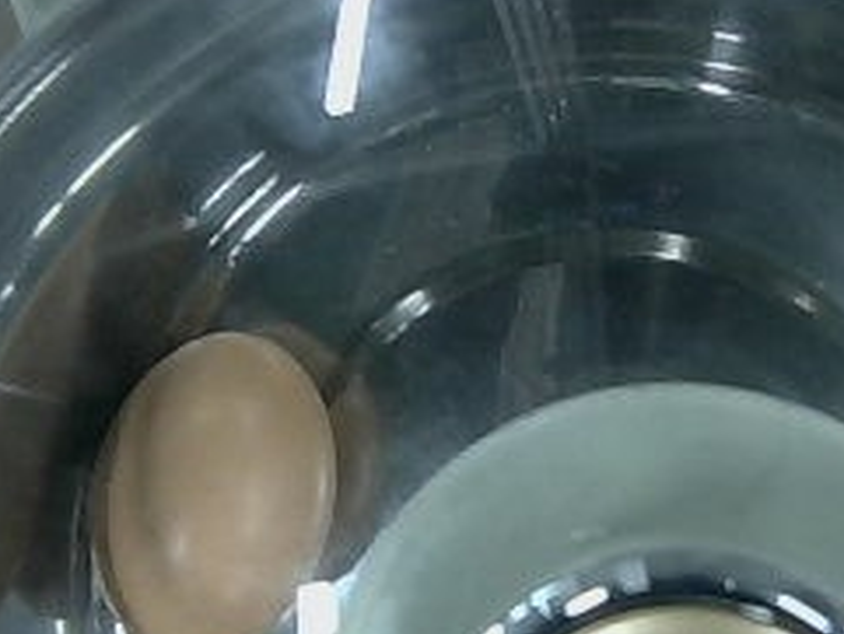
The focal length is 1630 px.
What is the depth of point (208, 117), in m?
0.23
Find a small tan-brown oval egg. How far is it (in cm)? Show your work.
Location: (211, 492)
Edges: (98, 468), (326, 525)
Apparent size = sqrt((326 - 98)^2 + (525 - 468)^2) = 235 px
Real size ≈ 4.0 cm
Depth = focal length * real size / apparent size = 1630 * 4.0 / 235 = 27.7 cm
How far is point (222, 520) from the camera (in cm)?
27.4
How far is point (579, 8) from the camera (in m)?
0.24
